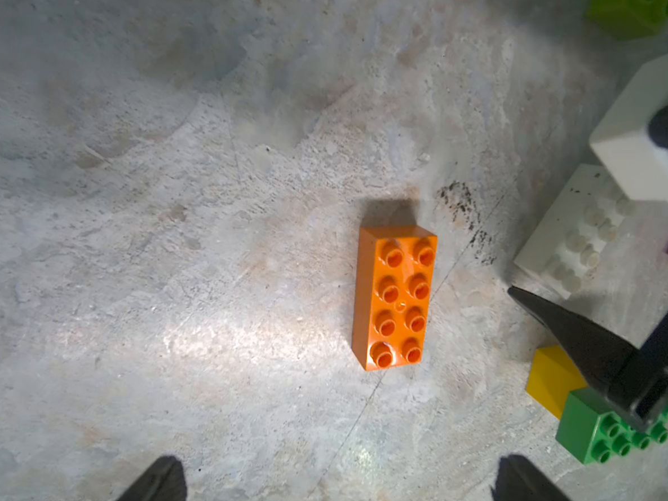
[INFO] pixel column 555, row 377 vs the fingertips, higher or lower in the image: higher
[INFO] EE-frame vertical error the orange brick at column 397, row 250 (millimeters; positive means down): -14
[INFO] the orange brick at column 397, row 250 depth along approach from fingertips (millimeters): 88
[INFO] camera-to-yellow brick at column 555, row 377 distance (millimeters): 239
